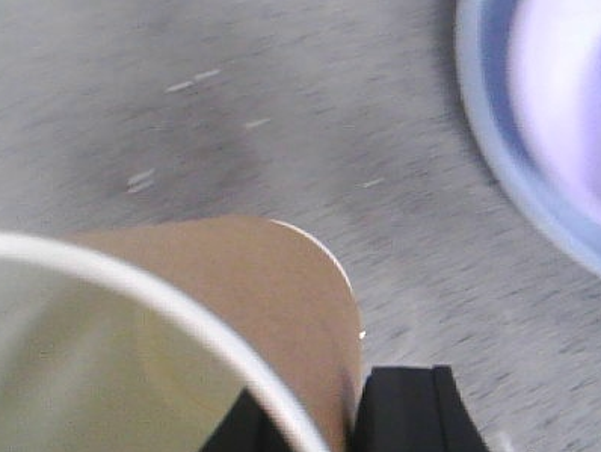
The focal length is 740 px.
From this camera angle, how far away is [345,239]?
318 millimetres

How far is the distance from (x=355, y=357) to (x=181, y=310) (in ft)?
0.216

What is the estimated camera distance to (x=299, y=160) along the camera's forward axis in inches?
12.88

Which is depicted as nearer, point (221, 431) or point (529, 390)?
point (221, 431)

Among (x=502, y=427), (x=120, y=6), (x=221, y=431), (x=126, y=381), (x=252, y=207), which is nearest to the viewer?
(x=221, y=431)

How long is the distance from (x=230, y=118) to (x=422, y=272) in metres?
0.111

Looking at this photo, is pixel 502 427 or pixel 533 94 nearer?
pixel 533 94

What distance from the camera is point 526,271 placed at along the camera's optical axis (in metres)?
0.298

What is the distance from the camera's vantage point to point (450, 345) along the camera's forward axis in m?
0.301

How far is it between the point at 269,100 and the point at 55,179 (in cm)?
10.8

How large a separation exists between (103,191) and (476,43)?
0.586 feet

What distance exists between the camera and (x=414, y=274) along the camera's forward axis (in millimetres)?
309

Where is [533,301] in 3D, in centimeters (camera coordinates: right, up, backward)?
(9.4, -3.1, -29.6)

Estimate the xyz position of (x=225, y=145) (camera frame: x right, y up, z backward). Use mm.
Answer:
(-33, 36, -337)

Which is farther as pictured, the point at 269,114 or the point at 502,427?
the point at 269,114

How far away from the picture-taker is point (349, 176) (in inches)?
12.63

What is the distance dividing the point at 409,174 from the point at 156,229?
0.662 feet

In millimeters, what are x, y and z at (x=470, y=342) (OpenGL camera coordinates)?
(69, -47, -300)

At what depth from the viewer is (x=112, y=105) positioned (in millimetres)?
354

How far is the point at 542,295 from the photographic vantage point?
0.969 ft

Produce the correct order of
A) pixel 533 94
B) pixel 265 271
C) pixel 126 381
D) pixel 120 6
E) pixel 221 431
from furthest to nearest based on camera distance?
pixel 120 6, pixel 533 94, pixel 126 381, pixel 265 271, pixel 221 431

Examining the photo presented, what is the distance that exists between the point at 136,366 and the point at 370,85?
7.42 inches

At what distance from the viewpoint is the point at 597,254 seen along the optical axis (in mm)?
267
